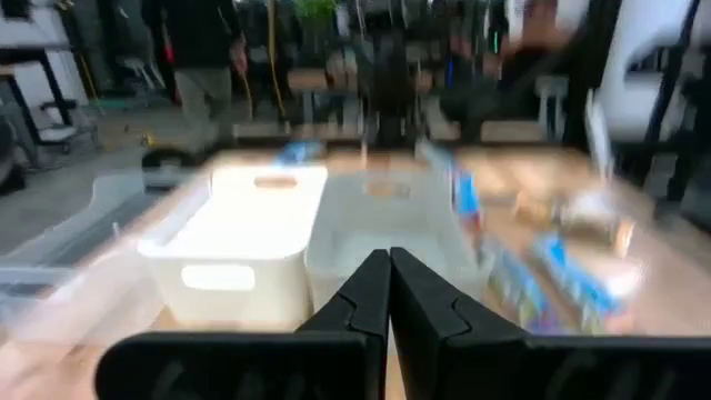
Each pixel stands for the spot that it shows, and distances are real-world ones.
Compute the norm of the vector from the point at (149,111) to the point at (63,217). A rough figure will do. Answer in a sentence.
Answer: Between the point at (149,111) and the point at (63,217), the distance is 2.62 meters.
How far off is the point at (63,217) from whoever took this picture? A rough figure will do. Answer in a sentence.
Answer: Relative to the camera, the point at (63,217) sits at a depth of 2.27 meters.
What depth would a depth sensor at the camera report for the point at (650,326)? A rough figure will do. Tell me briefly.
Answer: The depth of the point at (650,326) is 0.30 meters.
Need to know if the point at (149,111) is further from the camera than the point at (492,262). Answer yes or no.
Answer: yes
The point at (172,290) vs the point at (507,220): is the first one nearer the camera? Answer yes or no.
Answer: yes
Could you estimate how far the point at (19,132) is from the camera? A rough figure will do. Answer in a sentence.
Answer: Seen from the camera, the point at (19,132) lies at a depth of 3.15 meters.
